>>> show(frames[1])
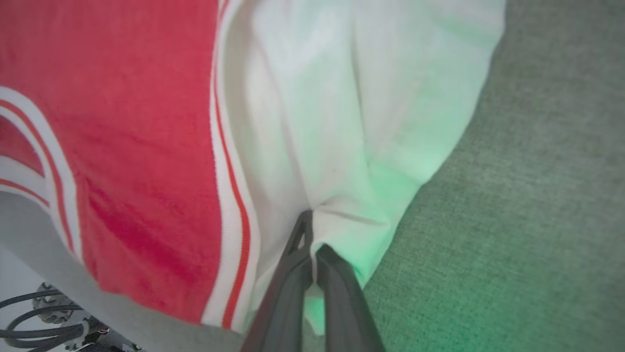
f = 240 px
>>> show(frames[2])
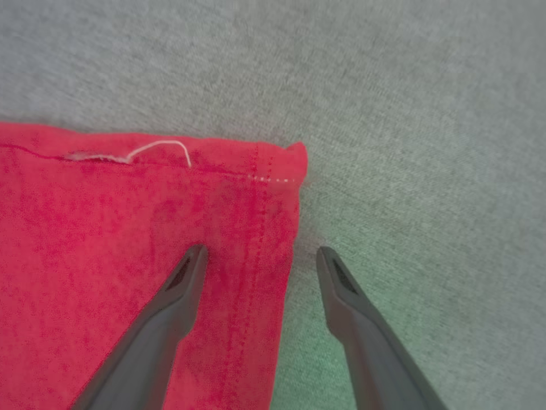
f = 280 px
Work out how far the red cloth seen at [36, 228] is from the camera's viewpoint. Roughly 9.3 centimetres.
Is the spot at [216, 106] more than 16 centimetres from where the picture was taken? No.
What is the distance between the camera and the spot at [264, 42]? Roughly 11.0 centimetres.
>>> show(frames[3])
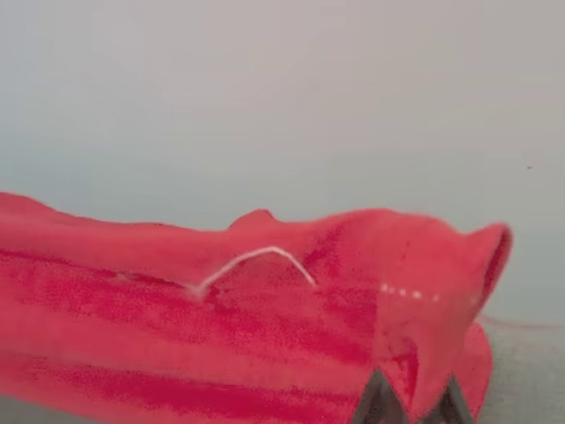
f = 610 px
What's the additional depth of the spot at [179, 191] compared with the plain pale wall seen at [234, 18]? Roughly 13.3 centimetres.
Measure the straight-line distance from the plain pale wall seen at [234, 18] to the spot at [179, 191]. Roughly 18.2 centimetres.
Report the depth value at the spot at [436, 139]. Roughly 41.2 centimetres.
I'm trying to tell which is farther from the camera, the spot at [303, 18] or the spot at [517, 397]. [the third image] The spot at [303, 18].
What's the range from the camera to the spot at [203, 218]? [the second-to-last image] Roughly 10.2 centimetres.
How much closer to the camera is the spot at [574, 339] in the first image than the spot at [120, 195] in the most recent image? 52.8 centimetres.
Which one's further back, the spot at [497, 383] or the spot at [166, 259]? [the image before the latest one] The spot at [497, 383].
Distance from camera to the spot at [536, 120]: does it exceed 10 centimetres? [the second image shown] Yes.
